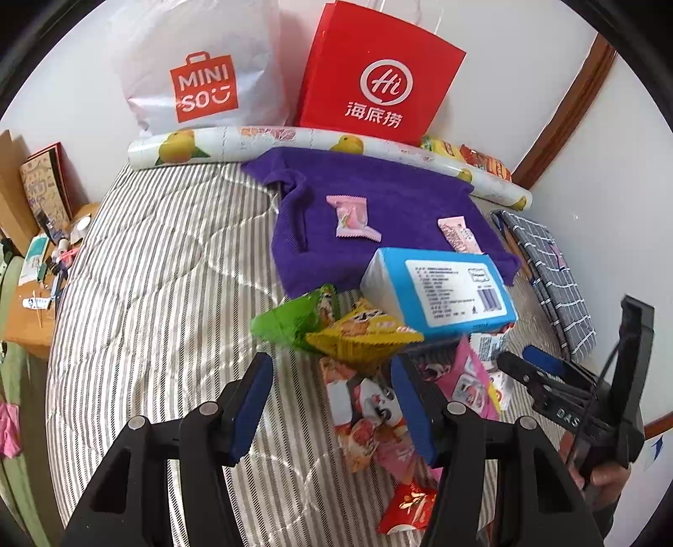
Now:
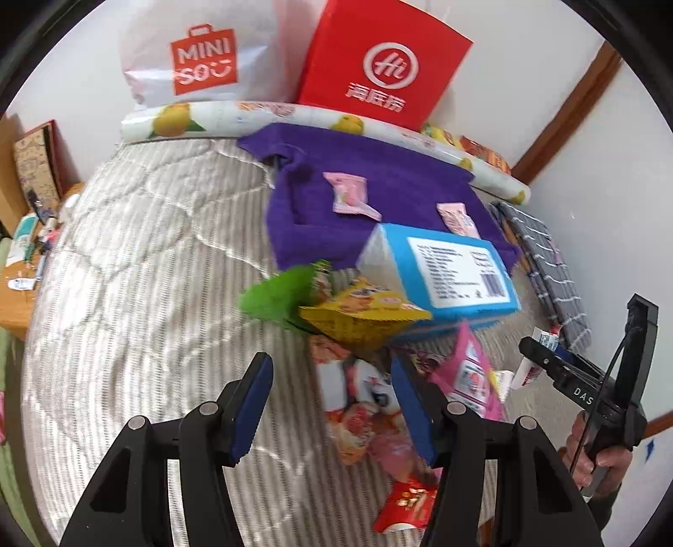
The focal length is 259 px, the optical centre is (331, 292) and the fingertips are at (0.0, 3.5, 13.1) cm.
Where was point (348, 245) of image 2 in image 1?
[351, 267]
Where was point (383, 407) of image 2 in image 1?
[386, 420]
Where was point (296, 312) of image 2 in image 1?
[302, 337]
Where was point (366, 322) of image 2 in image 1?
[364, 346]
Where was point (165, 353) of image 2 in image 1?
[185, 374]
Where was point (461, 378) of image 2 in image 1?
[458, 390]
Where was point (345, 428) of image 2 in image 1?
[353, 439]
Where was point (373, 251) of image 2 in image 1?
[373, 275]
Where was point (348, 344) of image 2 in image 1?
[351, 365]
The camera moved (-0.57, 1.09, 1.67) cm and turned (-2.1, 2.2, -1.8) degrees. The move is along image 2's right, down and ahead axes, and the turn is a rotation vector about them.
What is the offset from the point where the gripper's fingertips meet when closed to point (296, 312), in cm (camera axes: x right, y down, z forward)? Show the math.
In image 1: (302, 337)
Lens distortion: small
Without the rotation = (302, 337) rotated by (2.1, -2.2, 1.8) degrees = (291, 326)
Parallax in y = 326 - 312 = 14 px
Pixels from centre = 326 - 292 = 34 px
Depth = (focal length * move down - pixels from centre * move ahead) / parallax = (259 * 1.09 - 34 * 1.67) / 14 = (282.31 - 56.78) / 14 = 225.53 / 14 = 16.1 cm
Right of the camera = (x - centre x) * depth / focal length = (296 - 331) * 16.1 / 259 = -2.2 cm
Down from the camera = (y - centre y) * depth / focal length = (312 - 292) * 16.1 / 259 = 1.2 cm
From the fingertips = (right, down, depth) - fingertips = (-2.2, 1.2, 16.1) - (0.0, 3.5, 13.1) = (-2.2, -2.3, 3.0) cm
If I closed now, would that point be between the fingertips? no
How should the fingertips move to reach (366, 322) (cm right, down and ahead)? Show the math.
In image 1: (364, 346)
Lens distortion: small
Without the rotation = (364, 346) rotated by (2.1, -2.2, 1.8) degrees = (352, 337)
Parallax in y = 337 - 322 = 15 px
Pixels from centre = 337 - 292 = 45 px
Depth = (focal length * move down - pixels from centre * move ahead) / parallax = (259 * 1.09 - 45 * 1.67) / 15 = (282.31 - 75.15) / 15 = 207.16 / 15 = 13.8 cm
Right of the camera = (x - centre x) * depth / focal length = (366 - 331) * 13.8 / 259 = 1.9 cm
Down from the camera = (y - centre y) * depth / focal length = (322 - 292) * 13.8 / 259 = 1.6 cm
From the fingertips = (right, down, depth) - fingertips = (1.9, 1.6, 13.8) - (0.0, 3.5, 13.1) = (1.9, -1.9, 0.7) cm
If I closed now, would that point be between the fingertips? maybe
